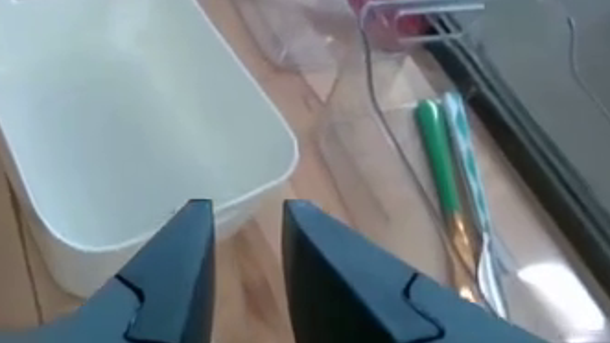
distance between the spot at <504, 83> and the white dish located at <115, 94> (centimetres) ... 31.0
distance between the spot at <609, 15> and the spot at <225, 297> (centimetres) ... 242.9
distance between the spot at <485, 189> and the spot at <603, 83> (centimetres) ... 187.9
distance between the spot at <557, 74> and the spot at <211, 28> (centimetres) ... 194.4
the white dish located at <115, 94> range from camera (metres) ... 0.395
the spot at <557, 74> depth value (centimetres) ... 207.8
